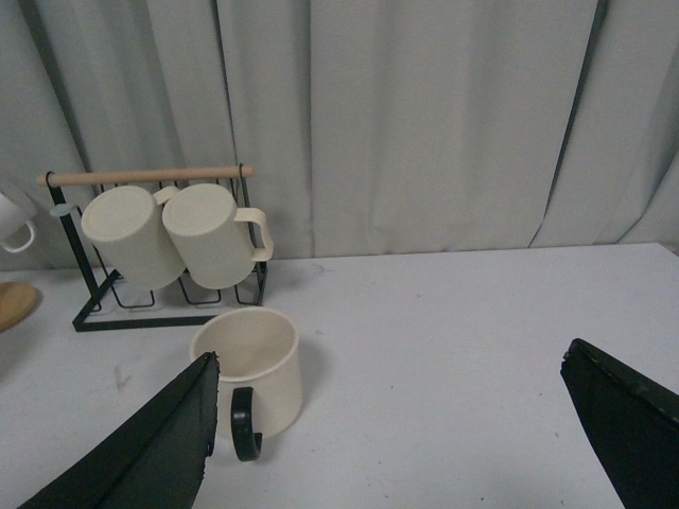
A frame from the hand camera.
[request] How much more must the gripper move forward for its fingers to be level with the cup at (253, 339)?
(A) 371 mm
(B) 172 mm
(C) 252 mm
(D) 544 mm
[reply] C
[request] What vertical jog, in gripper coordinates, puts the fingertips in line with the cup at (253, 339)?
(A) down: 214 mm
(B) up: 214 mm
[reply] A
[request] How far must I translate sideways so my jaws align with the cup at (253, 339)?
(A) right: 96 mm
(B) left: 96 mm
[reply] B
